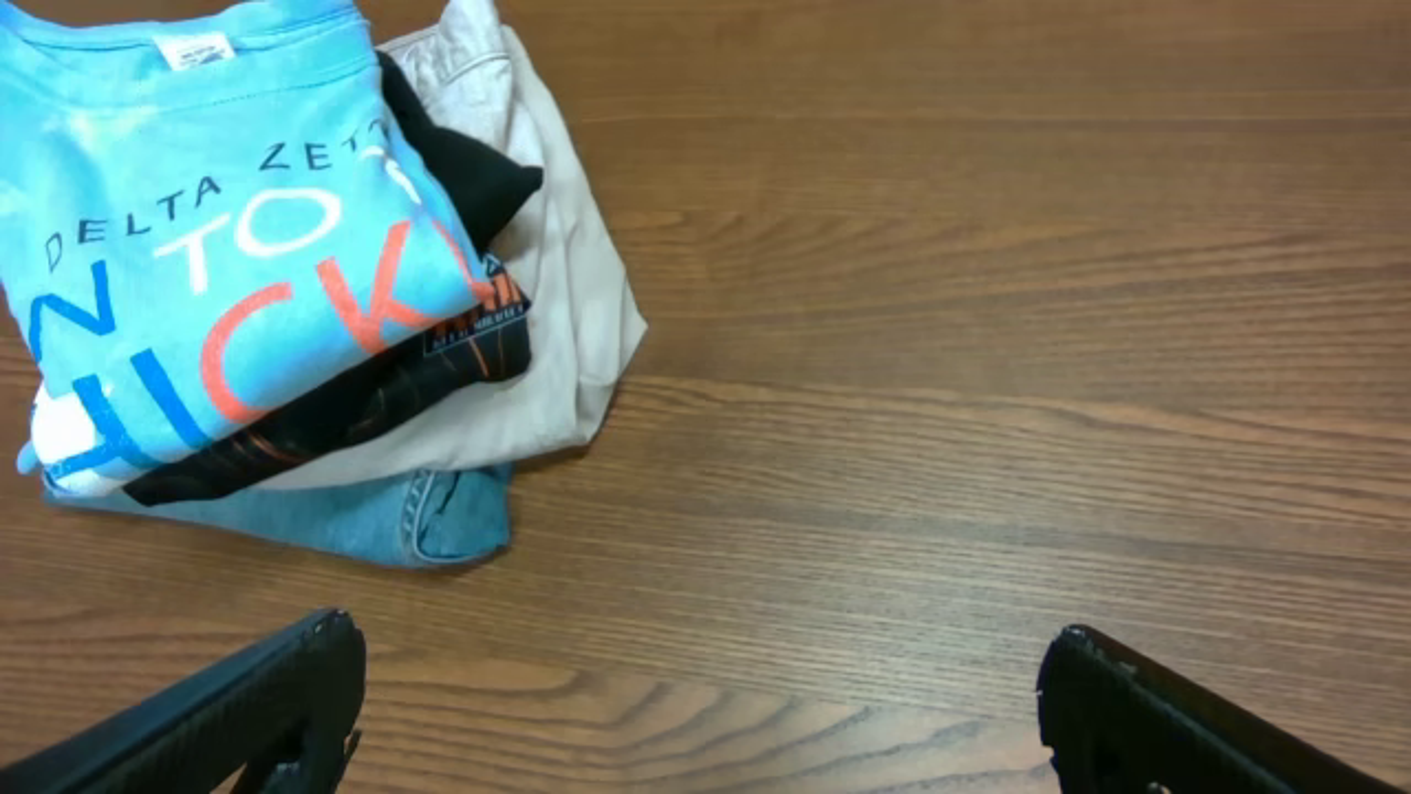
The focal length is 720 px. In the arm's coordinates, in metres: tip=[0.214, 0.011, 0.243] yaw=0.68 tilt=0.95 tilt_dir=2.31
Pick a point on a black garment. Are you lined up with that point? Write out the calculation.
Black garment: pixel (472, 351)
Going straight down, the gripper lands at: (749, 744)
Offset right in the picture ≈ -0.123 m
Offset up in the picture ≈ 0.159 m
Picture right, in the arm's axes = (cos(yaw), sin(yaw)) = (cos(0.68), sin(0.68)) = (0.778, 0.629)
Picture up, in the arm's axes = (-sin(yaw), cos(yaw)) = (-0.629, 0.778)
Move = offset right · picture right + offset up · picture up = -0.123 · (0.778, 0.629) + 0.159 · (-0.629, 0.778) = (-0.196, 0.046) m
Target = tip + move = (0.214, 0.011) + (-0.196, 0.046) = (0.018, 0.057) m
Length of the move = √((-0.196)² + 0.046²) = 0.201 m
Lined up (within 0.02 m)? 0.201 ≥ 0.02, so no
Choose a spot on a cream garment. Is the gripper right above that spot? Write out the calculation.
Cream garment: pixel (501, 422)
Going straight down, the gripper lands at: (749, 744)
Offset right in the picture ≈ -0.119 m
Offset up in the picture ≈ 0.140 m
Picture right, in the arm's axes = (cos(yaw), sin(yaw)) = (cos(0.68), sin(0.68)) = (0.778, 0.629)
Picture up, in the arm's axes = (-sin(yaw), cos(yaw)) = (-0.629, 0.778)
Move = offset right · picture right + offset up · picture up = -0.119 · (0.778, 0.629) + 0.140 · (-0.629, 0.778) = (-0.181, 0.034) m
Target = tip + move = (0.214, 0.011) + (-0.181, 0.034) = (0.033, 0.045) m
Length of the move = √((-0.181)² + 0.034²) = 0.184 m
Lined up (within 0.02 m)? 0.184 ≥ 0.02, so no
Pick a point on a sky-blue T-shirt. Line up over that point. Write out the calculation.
Sky-blue T-shirt: pixel (237, 250)
Going straight down, the gripper lands at: (749, 744)
Offset right in the picture ≈ -0.179 m
Offset up in the picture ≈ 0.151 m
Picture right, in the arm's axes = (cos(yaw), sin(yaw)) = (cos(0.68), sin(0.68)) = (0.778, 0.629)
Picture up, in the arm's axes = (-sin(yaw), cos(yaw)) = (-0.629, 0.778)
Move = offset right · picture right + offset up · picture up = -0.179 · (0.778, 0.629) + 0.151 · (-0.629, 0.778) = (-0.234, 0.005) m
Target = tip + move = (0.214, 0.011) + (-0.234, 0.005) = (-0.020, 0.016) m
Length of the move = √((-0.234)² + 0.005²) = 0.234 m
Lined up before the move (within 0.02 m)? 0.234 ≥ 0.02, so no
